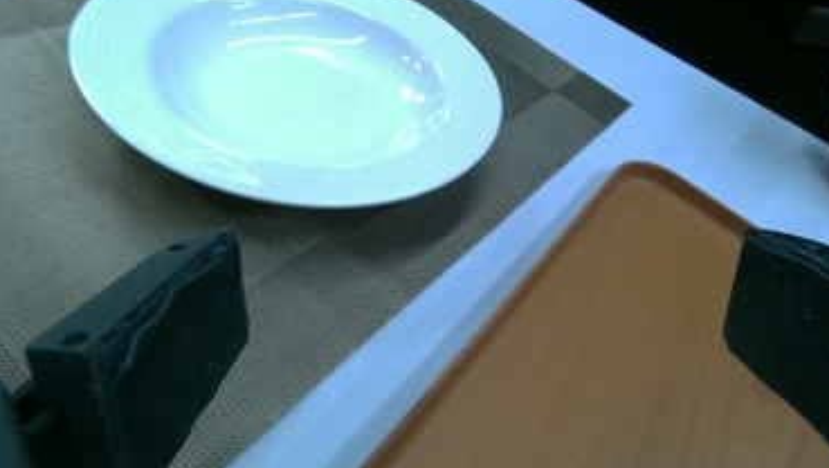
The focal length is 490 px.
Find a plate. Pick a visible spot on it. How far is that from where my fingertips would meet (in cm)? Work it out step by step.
Where the fingertips would meet: at (476, 245), depth ≈ 11.2 cm
Plate: at (279, 77), depth ≈ 28.7 cm
Forward = object depth - fingertip depth = 28.7 - 11.2 = 17.5 cm
Right of the fingertips ≈ -10.0 cm
Down from the fingertips ≈ -9.5 cm
Total distance = sqrt(forward^2 + right^2 + down^2) = sqrt(17.5^2 + (-10.0)^2 + (-9.5)^2) = 22.3 cm
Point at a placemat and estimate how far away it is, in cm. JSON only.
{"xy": [70, 208], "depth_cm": 20.4}
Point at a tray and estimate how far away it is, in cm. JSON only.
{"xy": [596, 406], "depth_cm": 20.7}
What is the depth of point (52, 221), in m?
0.198
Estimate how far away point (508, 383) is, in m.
0.203
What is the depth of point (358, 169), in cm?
22.5
